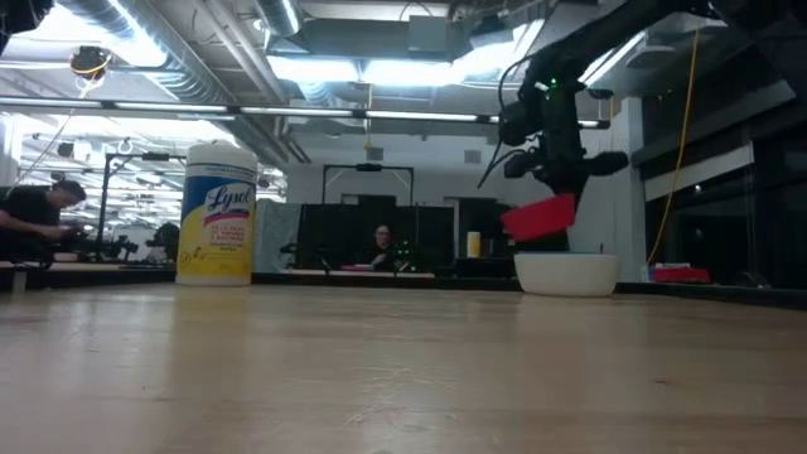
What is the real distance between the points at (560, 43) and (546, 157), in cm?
17.8
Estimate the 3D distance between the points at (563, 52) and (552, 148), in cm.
15.0
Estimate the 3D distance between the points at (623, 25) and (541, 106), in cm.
15.2
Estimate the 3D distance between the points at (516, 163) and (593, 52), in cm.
20.8
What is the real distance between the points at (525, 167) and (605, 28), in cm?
23.1
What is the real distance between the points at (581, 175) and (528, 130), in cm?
12.6
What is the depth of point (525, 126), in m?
0.699
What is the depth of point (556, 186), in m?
0.661
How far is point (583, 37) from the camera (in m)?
0.631
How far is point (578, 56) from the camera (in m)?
0.633
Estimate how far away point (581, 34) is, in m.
0.633
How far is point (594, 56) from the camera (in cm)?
63.8
